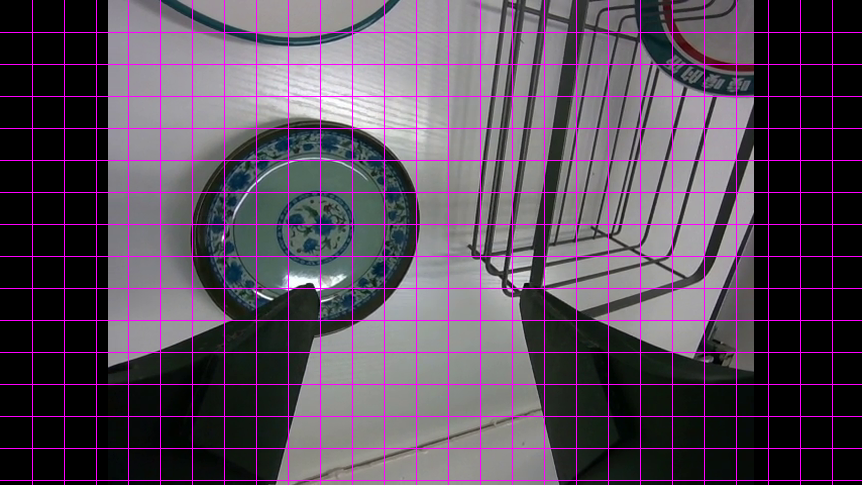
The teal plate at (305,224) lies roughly 15 centimetres from the fingertips.
